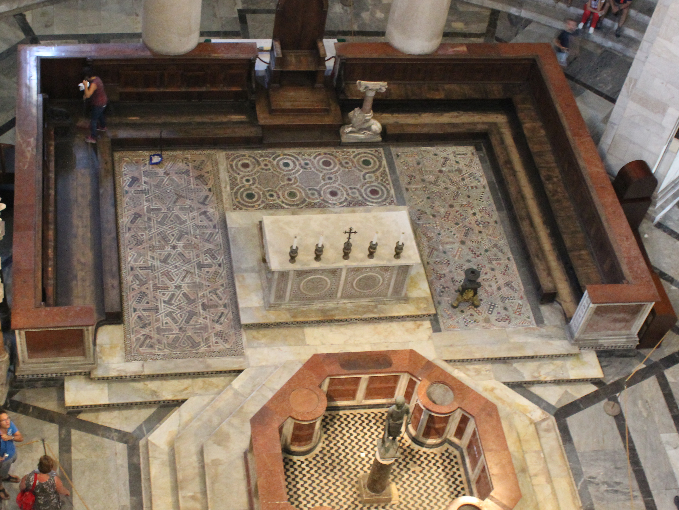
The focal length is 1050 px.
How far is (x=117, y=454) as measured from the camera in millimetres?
9780

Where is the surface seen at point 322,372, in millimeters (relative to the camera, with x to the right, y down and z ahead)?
(-159, 1085, 9694)

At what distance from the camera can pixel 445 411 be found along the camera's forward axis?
377 inches

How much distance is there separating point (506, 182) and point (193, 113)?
12.6 ft

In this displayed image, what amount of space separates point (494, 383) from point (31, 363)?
4.63 m

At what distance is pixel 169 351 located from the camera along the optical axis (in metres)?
10.5

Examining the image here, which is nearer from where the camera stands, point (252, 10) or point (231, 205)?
point (231, 205)

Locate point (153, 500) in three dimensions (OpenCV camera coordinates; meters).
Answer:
(-1.68, 2.21, 9.42)

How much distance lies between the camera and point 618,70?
47.7 feet

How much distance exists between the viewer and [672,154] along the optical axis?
41.0 feet

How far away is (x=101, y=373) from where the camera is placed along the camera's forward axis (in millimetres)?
10168

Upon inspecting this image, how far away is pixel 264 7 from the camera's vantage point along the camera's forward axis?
14794mm

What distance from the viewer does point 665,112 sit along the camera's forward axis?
12177mm

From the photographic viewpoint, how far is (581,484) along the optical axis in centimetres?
1017

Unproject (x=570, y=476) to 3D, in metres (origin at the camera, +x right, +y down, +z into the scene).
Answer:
(2.21, 2.12, 10.15)

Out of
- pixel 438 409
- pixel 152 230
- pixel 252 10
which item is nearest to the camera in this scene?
pixel 438 409

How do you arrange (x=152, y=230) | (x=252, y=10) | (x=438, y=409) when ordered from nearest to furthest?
(x=438, y=409), (x=152, y=230), (x=252, y=10)

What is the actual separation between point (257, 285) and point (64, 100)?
350 centimetres

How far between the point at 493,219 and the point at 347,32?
3957 millimetres

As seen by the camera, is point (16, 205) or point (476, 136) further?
point (476, 136)

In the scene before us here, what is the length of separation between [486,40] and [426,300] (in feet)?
17.1

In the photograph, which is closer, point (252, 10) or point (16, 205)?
point (16, 205)

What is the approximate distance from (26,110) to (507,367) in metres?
5.86
